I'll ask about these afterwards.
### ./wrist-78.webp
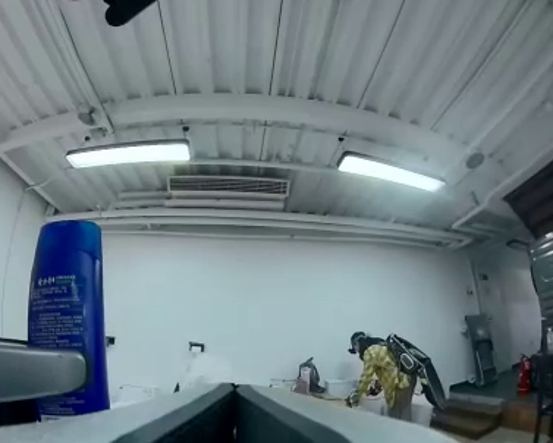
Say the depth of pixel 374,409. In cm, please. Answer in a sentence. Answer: From the viewpoint of this photo, pixel 374,409 is 170 cm away.
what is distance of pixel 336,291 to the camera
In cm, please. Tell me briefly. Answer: Pixel 336,291 lies at roughly 274 cm from the camera.
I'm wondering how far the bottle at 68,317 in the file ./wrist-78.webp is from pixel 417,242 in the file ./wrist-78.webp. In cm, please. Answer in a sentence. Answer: The bottle at 68,317 in the file ./wrist-78.webp lies at a distance from pixel 417,242 in the file ./wrist-78.webp of about 385 cm.
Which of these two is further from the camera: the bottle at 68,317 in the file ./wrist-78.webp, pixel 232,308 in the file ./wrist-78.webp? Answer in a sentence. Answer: Between the bottle at 68,317 in the file ./wrist-78.webp and pixel 232,308 in the file ./wrist-78.webp, the object deeper in the scene is pixel 232,308 in the file ./wrist-78.webp.
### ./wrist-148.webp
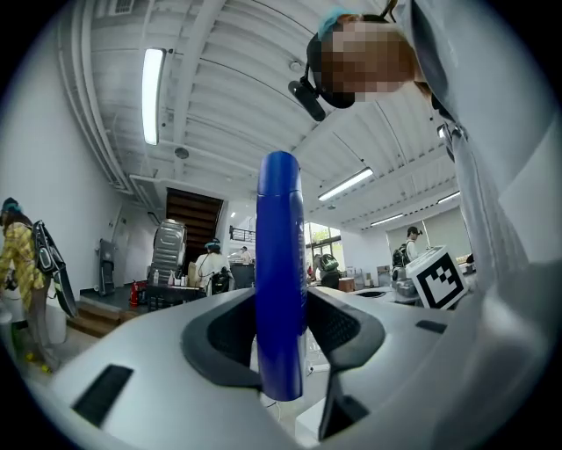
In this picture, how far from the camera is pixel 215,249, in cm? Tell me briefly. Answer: Along the camera's viewing axis, pixel 215,249 is 165 cm out.
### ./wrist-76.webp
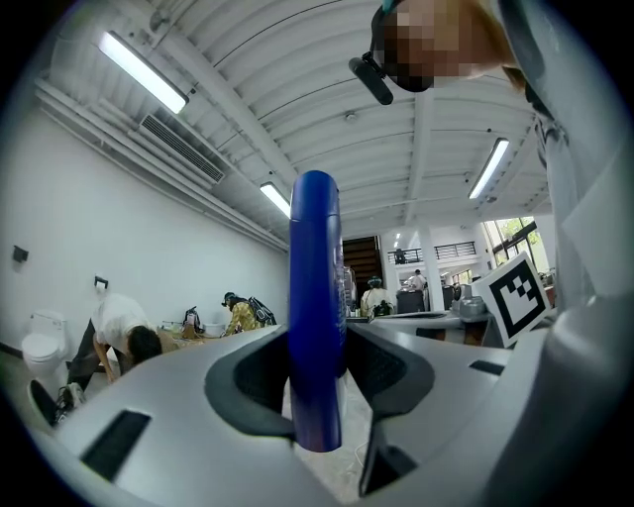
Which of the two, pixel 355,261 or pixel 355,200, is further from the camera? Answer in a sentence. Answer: In terms of distance to the camera, between pixel 355,261 and pixel 355,200 the larger belongs to pixel 355,261.
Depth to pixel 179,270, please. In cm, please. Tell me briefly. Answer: The camera sees pixel 179,270 at a depth of 172 cm.
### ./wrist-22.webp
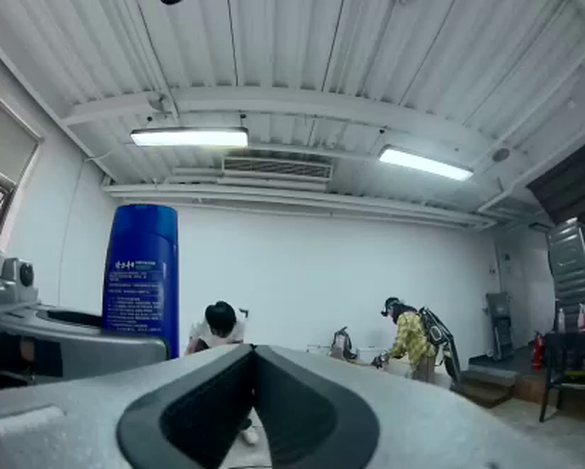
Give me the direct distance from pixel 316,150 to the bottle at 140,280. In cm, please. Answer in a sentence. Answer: The distance separating pixel 316,150 and the bottle at 140,280 is roughly 224 cm.
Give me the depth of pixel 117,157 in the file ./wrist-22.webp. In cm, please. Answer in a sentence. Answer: Looking through the camera, pixel 117,157 in the file ./wrist-22.webp is about 228 cm away.
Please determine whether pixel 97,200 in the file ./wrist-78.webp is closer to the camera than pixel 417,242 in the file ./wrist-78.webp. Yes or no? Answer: Yes.
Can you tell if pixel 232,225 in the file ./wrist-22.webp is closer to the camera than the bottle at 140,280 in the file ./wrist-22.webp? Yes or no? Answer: No.
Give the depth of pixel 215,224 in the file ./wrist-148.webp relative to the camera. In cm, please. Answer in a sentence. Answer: The distance from the camera to pixel 215,224 in the file ./wrist-148.webp is 331 cm.
